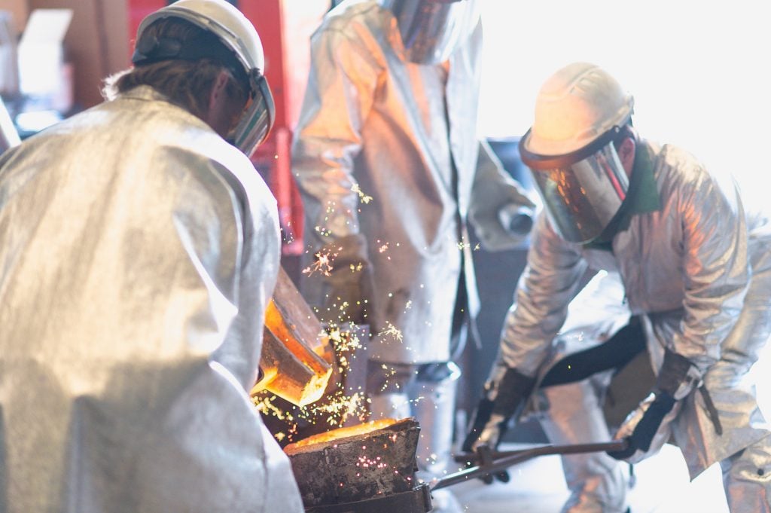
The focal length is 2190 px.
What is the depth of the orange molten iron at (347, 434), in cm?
464.6
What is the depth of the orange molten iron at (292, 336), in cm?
464.7
